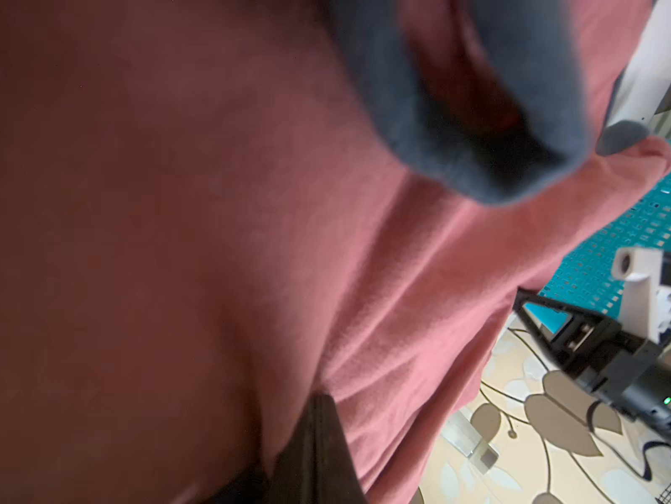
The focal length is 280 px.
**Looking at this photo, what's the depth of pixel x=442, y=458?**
75.0 centimeters

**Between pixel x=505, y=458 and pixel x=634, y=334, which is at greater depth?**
Pixel x=505, y=458

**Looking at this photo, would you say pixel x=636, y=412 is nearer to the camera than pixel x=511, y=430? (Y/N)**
Y

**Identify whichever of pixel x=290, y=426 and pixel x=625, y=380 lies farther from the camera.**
Pixel x=625, y=380

